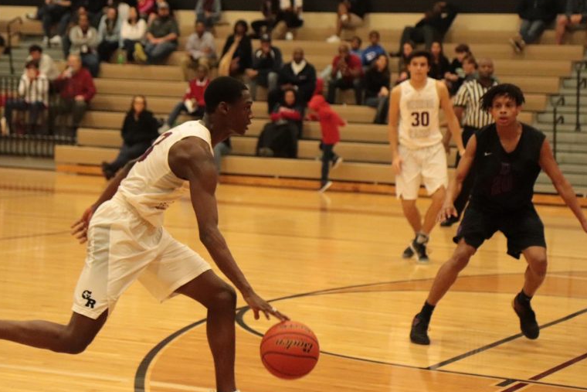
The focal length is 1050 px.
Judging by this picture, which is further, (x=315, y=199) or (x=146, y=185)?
(x=315, y=199)

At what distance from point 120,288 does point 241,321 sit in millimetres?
2595

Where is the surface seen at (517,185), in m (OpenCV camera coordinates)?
(1.46, -0.07, 6.82)

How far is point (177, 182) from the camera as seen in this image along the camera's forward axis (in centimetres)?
492

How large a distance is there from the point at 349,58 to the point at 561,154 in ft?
14.0

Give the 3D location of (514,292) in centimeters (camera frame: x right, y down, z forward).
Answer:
(186, 82, 887)

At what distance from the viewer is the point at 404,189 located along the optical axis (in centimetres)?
1040

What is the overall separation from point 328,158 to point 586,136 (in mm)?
4257

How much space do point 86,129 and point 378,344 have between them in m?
14.4

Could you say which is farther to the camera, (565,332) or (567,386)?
(565,332)

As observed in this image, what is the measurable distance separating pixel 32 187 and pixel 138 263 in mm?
12400

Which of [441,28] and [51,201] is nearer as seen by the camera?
[51,201]

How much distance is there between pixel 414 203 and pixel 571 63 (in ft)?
30.8

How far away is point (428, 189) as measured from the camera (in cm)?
1024

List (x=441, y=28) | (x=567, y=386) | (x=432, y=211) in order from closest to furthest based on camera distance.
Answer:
1. (x=567, y=386)
2. (x=432, y=211)
3. (x=441, y=28)

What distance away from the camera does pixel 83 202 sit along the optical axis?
14923 mm

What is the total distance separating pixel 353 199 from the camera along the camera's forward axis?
54.3ft

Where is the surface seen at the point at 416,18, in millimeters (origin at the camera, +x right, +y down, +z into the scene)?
(2534, -3655, 21538)

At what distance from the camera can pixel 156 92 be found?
21121 millimetres

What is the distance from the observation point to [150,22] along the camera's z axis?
2213cm

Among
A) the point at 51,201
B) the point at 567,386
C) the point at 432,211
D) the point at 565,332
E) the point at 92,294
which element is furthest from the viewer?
the point at 51,201

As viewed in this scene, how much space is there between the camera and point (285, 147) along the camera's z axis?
18.5 m

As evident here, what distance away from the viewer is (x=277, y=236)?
1190cm
